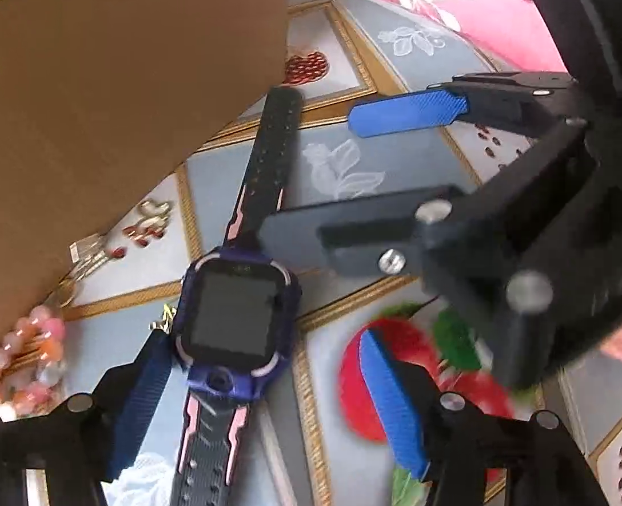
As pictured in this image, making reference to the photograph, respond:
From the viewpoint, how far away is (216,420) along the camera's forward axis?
0.12 metres

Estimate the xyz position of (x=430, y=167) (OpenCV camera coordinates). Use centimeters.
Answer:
(6.9, -4.8, 18.9)

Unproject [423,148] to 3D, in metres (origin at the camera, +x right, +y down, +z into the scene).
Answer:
(0.068, -0.061, 0.195)

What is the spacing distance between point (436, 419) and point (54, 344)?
0.513 ft

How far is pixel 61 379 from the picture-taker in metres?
0.12

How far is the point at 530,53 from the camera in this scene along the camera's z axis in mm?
271

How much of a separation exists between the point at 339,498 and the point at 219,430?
0.05m

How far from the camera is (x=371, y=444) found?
12.2cm

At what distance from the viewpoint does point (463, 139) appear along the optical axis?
7.97 inches

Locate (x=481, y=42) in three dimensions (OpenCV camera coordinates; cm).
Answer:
(19.2, -22.1, 29.6)

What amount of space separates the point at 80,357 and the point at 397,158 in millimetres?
191

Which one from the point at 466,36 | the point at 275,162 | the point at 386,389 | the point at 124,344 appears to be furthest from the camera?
the point at 466,36

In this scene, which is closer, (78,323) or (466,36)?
(78,323)

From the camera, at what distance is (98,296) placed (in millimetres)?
140

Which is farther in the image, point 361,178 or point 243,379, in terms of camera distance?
point 361,178

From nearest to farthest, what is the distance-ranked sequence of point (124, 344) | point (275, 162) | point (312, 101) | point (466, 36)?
1. point (124, 344)
2. point (275, 162)
3. point (312, 101)
4. point (466, 36)

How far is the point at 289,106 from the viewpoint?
0.659 feet

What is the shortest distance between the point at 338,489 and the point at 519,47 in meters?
0.40

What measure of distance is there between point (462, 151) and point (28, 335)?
262 millimetres

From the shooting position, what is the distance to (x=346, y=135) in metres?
0.20

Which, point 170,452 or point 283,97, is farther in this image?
point 283,97

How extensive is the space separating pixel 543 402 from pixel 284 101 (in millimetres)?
219

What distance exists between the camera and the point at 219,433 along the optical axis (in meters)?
0.11
